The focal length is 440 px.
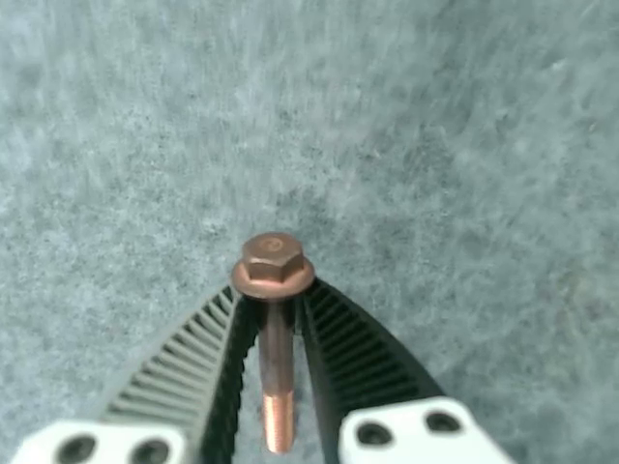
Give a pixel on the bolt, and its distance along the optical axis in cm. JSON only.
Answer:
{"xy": [278, 371], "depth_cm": 12.2}

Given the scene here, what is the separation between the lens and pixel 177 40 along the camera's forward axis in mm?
127

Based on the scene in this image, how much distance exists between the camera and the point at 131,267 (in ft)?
0.426

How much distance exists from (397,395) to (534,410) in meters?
0.078

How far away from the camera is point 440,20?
0.125m

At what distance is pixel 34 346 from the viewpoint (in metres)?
0.131

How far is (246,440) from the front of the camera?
13.5 centimetres

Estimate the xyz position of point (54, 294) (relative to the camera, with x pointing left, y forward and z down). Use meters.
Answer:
(0.076, 0.131, 0.018)

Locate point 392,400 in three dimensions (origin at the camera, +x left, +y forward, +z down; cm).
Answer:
(-1.5, 7.7, 2.9)

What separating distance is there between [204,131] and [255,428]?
9.2 cm

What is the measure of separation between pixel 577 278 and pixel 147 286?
0.125m

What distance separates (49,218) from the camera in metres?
0.131

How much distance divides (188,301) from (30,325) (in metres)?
0.048

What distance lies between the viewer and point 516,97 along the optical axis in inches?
5.02

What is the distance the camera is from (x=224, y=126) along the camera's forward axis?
129mm
